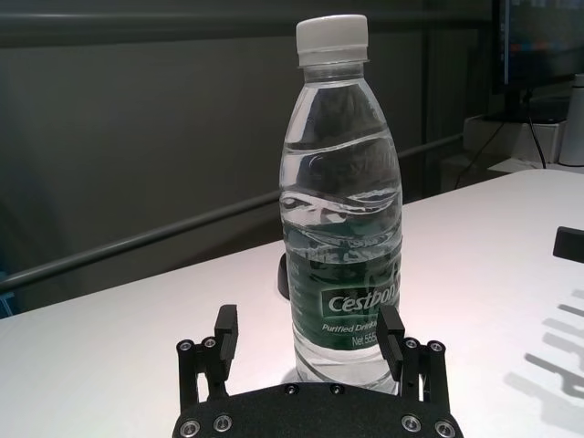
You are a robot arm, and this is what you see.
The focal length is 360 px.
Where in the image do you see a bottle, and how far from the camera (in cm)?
(343, 211), 16.5 cm
